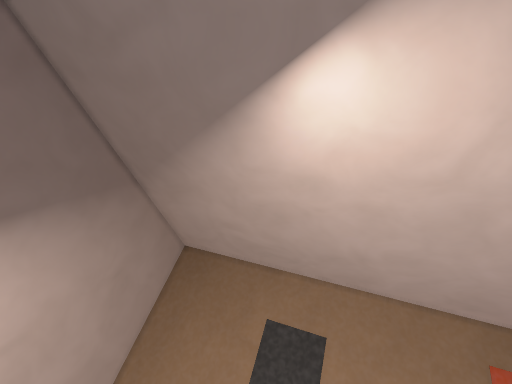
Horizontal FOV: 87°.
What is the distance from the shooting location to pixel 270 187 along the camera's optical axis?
1.569 meters

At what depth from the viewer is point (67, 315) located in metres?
1.656

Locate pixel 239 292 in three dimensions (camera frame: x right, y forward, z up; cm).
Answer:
(-15.1, 245.6, -92.1)

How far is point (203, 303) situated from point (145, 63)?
6.653ft

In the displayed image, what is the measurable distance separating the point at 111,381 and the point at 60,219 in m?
1.478

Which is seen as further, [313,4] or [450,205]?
[450,205]

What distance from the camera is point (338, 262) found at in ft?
6.705

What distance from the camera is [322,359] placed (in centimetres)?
204.5

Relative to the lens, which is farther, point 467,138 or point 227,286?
point 227,286

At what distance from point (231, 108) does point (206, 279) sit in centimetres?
187.4

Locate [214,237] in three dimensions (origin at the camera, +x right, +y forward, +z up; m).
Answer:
(-0.376, 2.425, -0.412)

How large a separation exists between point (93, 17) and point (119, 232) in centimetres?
137.2

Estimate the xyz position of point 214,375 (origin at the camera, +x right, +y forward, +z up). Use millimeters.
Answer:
(-323, 2082, -1427)

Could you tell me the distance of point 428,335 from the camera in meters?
2.051

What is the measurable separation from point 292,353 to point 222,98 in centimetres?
196.0

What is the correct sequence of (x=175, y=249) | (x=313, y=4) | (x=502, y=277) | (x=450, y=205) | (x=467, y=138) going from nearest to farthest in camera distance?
(x=313, y=4) < (x=467, y=138) < (x=450, y=205) < (x=502, y=277) < (x=175, y=249)

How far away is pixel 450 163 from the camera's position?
1.068 metres

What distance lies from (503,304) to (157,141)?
245.3 centimetres

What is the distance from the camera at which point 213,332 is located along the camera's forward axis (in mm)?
2275

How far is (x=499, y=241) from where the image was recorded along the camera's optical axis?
132.4cm

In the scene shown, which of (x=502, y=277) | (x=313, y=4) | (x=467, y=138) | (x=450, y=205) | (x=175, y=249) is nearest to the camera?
(x=313, y=4)

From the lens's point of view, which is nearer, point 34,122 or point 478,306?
point 34,122

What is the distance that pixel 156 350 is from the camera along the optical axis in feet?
7.381
